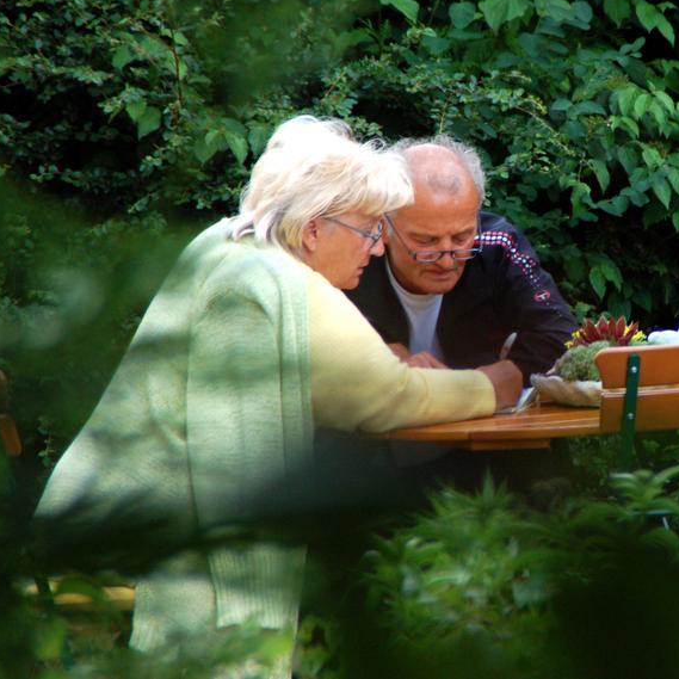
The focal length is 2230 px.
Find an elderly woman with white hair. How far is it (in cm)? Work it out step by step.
Pixel: (251, 386)
Endpoints: (133, 644), (368, 147)
Span in pixels = sqrt((368 - 133)^2 + (644 - 147)^2) = 550 px
Actual span: about 93.4 cm
Distance from the camera = focal length * actual span / span in pixels = 2230 * 93.4 / 550 = 378.7 cm
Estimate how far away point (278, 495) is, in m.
3.57
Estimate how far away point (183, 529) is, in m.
3.59
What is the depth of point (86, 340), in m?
3.79
